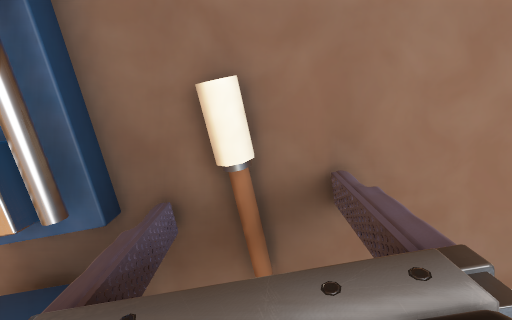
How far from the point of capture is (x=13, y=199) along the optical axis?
0.146 metres

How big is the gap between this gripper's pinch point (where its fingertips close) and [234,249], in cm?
4.3

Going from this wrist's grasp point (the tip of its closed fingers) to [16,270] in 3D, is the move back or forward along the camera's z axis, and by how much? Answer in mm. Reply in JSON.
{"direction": "forward", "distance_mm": 20}

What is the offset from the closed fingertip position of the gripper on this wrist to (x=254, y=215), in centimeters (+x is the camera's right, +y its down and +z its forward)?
(0.1, 0.7, -0.6)

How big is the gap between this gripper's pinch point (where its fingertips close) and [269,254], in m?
0.047

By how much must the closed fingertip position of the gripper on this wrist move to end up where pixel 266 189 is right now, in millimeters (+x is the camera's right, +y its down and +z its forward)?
(10, -9, 5)

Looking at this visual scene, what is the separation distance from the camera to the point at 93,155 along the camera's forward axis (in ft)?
0.562

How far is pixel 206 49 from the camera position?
0.167m

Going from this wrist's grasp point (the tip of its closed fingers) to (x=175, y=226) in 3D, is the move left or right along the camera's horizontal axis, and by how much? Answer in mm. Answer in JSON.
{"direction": "left", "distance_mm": 54}

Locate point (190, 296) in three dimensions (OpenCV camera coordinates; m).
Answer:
(-0.017, 0.036, 0.069)

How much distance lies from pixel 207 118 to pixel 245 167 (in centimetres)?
3.7

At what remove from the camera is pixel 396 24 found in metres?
0.164

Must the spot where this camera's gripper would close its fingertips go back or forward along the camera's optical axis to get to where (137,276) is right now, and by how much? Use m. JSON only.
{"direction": "back", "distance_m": 0.056}

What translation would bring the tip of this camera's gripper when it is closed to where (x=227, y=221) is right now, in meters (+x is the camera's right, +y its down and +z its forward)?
(-0.018, 0.015, 0.011)

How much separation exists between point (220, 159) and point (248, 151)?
1.8cm

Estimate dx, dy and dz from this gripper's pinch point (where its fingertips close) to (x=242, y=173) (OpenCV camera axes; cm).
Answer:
(-0.6, -2.1, -1.6)

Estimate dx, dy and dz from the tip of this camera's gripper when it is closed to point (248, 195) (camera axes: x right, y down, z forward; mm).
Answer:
(-2, -7, -11)

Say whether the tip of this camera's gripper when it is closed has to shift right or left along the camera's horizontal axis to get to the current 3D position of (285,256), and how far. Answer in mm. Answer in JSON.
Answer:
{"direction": "right", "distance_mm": 25}

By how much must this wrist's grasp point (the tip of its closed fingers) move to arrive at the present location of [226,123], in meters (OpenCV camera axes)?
(-0.015, -0.051, -0.031)

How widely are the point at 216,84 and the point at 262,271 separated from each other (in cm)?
13.1
